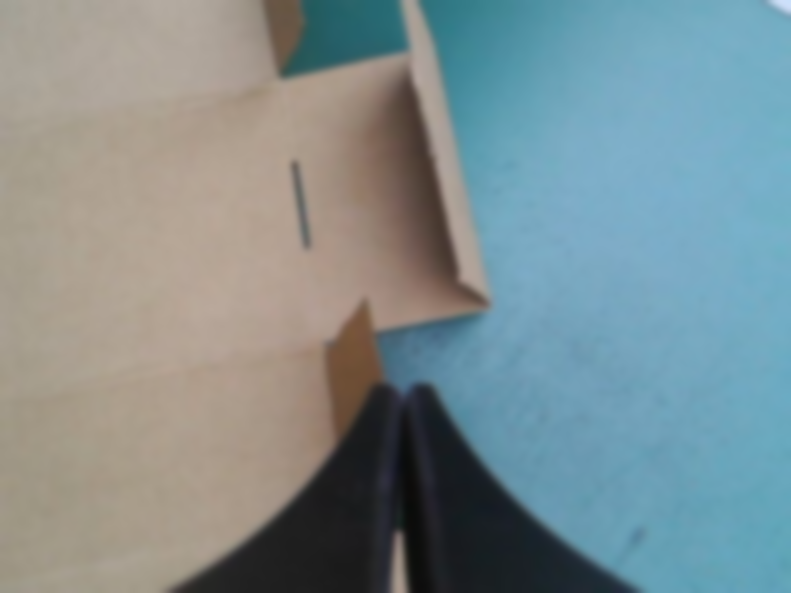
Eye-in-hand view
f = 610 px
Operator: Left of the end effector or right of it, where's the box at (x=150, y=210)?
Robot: Easy: left.
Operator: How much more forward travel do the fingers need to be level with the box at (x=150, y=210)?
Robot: Around 0.277 metres forward.
